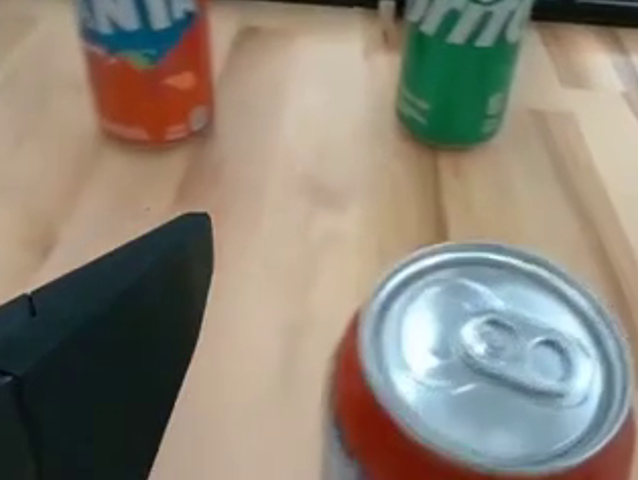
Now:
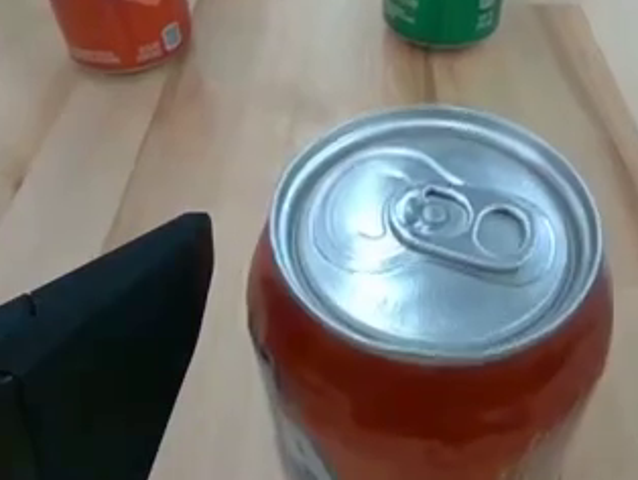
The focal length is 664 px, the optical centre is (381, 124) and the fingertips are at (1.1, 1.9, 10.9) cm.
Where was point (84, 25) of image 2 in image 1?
[120, 102]
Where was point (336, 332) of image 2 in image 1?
[414, 440]
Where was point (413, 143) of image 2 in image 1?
[473, 274]
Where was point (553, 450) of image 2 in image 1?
out of view
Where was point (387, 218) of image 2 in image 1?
[453, 340]
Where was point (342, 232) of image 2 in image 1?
[416, 349]
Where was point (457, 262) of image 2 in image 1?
[512, 384]
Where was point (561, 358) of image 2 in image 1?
out of view
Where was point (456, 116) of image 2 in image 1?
[508, 253]
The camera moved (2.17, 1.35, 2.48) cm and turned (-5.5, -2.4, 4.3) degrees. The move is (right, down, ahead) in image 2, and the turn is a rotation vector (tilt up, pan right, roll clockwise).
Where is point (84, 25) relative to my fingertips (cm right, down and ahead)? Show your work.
In image 1: (120, 102)
Lens distortion: small
With the camera's turn undone = (120, 102) rotated by (5.5, 2.4, -4.3) degrees = (147, 57)
Shift in x = 147 - 84 = 63 px
Pixels from centre = 147 - 381 = -234 px
Depth = (focal length × move right - pixels from centre × move ahead) / shift = (664 × 2.17 - (-234) × 2.48) / 63 = (1440.88 - (-580.32)) / 63 = 2021.2 / 63 = 32.1 cm
Right of the camera = (x - centre x) × depth / focal length = (84 - 381) × 32.1 / 664 = -14.4 cm
Down from the camera = (y - centre y) × depth / focal length = (25 - 124) × 32.1 / 664 = -4.8 cm
From the fingertips = (right, down, depth) - fingertips = (-14.4, -4.8, 32.1) - (1.1, 1.9, 10.9) = (-15.5, -6.7, 21.2) cm
Between the fingers? no
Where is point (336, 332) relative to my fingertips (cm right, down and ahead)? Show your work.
In image 1: (414, 440)
Lens distortion: small
With the camera's turn undone = (414, 440) rotated by (5.5, 2.4, -4.3) degrees = (461, 362)
Shift in x = 461 - 336 = 125 px
Pixels from centre = 461 - 381 = 80 px
Depth = (focal length × move right - pixels from centre × move ahead) / shift = (664 × 2.17 - 80 × 2.48) / 125 = (1440.88 - 198.4) / 125 = 1242.48 / 125 = 9.9 cm
Right of the camera = (x - centre x) × depth / focal length = (336 - 381) × 9.9 / 664 = -0.7 cm
Down from the camera = (y - centre y) × depth / focal length = (332 - 124) × 9.9 / 664 = 3.1 cm
From the fingertips = (right, down, depth) - fingertips = (-0.7, 3.1, 9.9) - (1.1, 1.9, 10.9) = (-1.8, 1.2, -1.0) cm
Between the fingers? yes
